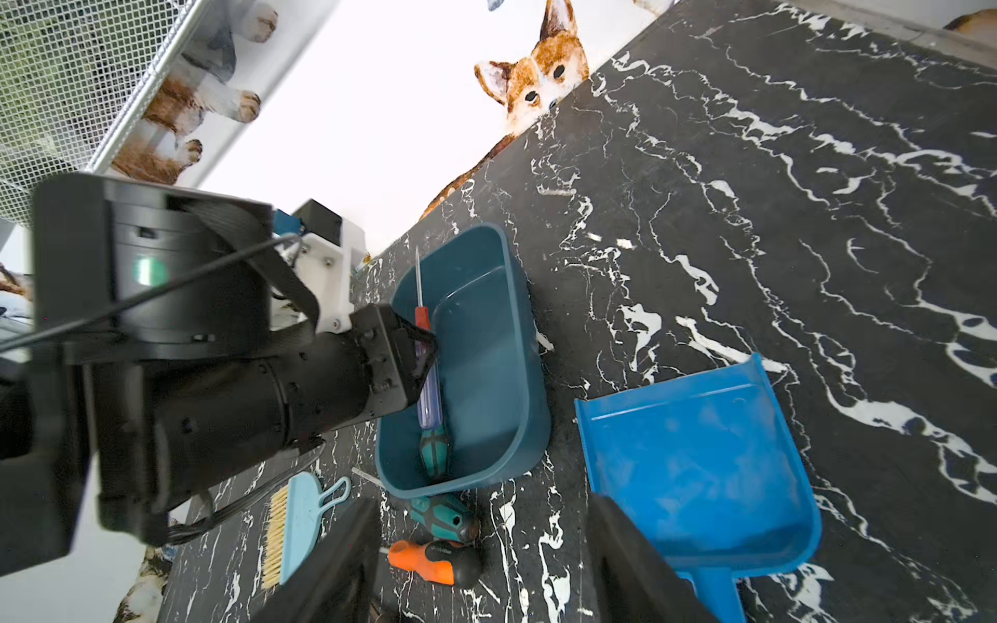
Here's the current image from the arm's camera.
> The distance from the gripper fingertips to the orange-handled screwdriver at pixel (448, 563) is what?
8.9 in in a straight line.
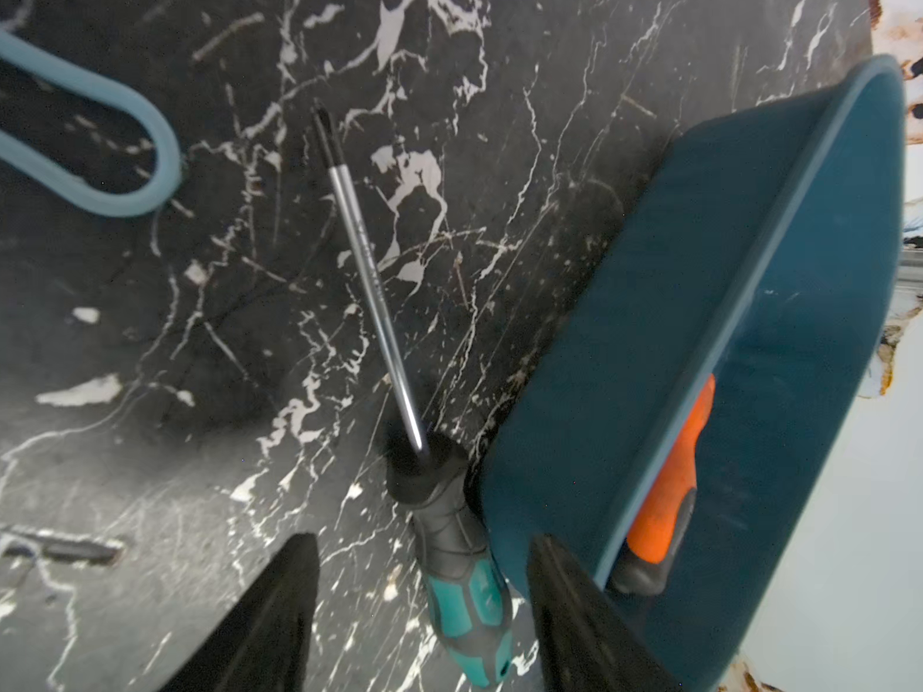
> The distance from the gripper fingertips to the screwdriver at pixel (468, 593) is what?
2.2 in in a straight line.
